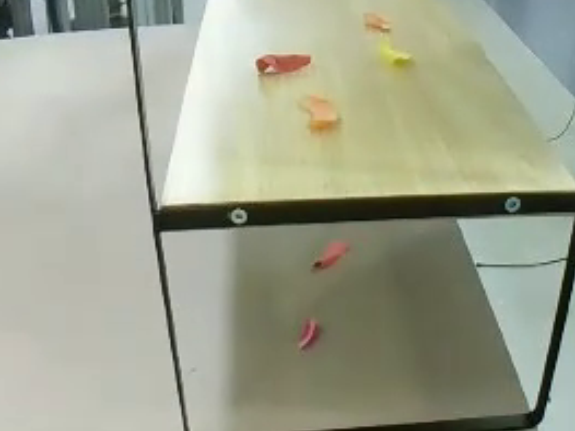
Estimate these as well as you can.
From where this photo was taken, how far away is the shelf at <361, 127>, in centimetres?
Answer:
Its depth is about 40.5 cm.
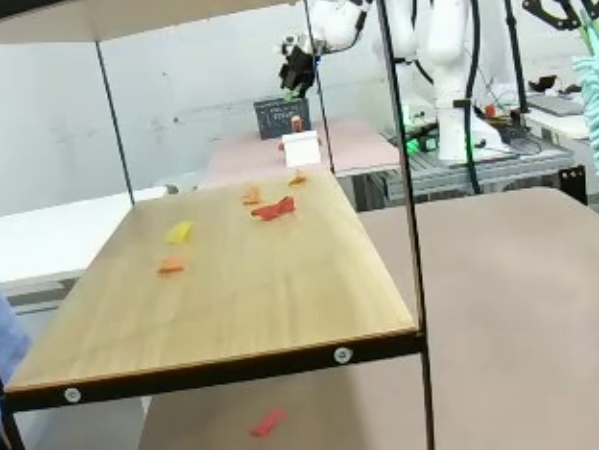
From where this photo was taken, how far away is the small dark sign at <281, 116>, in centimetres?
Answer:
Its depth is about 231.5 cm.
